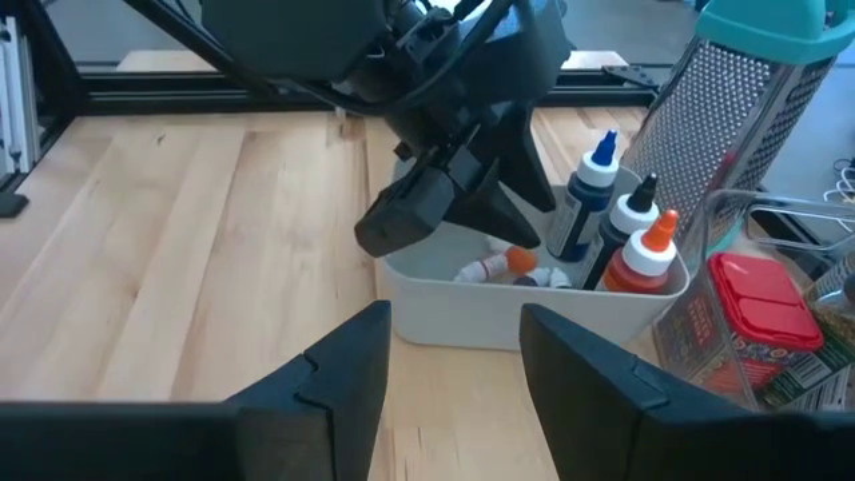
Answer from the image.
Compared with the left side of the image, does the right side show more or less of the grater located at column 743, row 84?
more
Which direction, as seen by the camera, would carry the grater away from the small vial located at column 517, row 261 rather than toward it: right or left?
right
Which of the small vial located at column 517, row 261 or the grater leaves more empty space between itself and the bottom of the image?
the grater
